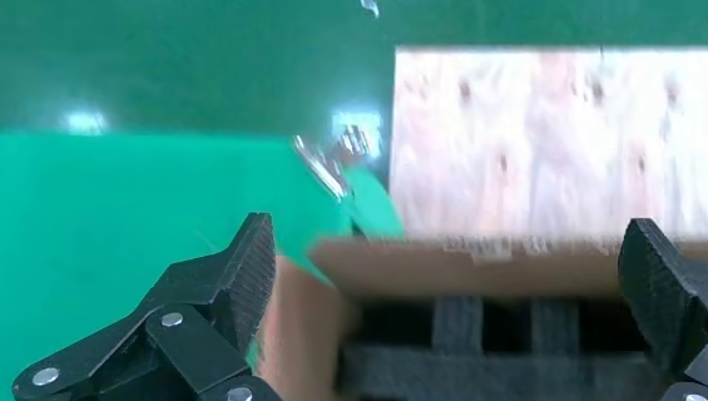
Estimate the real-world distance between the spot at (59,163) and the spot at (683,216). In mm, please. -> Approx. 567 millimetres
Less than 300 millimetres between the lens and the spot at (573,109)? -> No
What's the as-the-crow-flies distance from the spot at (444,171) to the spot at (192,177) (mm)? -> Approx. 231 millimetres
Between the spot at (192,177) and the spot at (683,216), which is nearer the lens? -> The spot at (683,216)
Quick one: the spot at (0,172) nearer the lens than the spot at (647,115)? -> No
